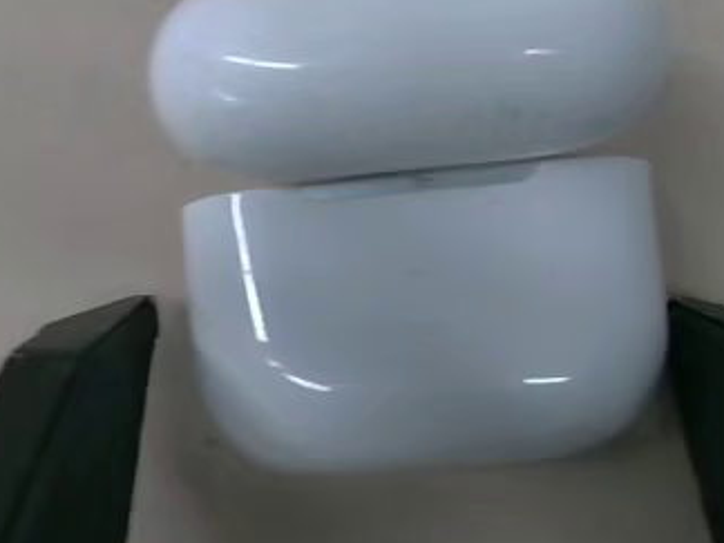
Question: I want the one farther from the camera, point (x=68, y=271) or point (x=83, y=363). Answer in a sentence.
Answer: The farther one is point (x=68, y=271).

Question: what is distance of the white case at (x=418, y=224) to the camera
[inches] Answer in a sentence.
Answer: I'd estimate 3.3 inches.

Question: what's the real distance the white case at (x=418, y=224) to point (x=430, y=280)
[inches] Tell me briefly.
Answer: About 0.2 inches.

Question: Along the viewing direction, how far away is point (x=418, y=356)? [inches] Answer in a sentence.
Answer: Point (x=418, y=356) sits about 3.3 inches away.

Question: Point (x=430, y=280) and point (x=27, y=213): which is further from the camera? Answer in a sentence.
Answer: Point (x=27, y=213), it's more distant.

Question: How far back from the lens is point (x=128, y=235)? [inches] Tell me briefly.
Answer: About 4.1 inches from the camera.

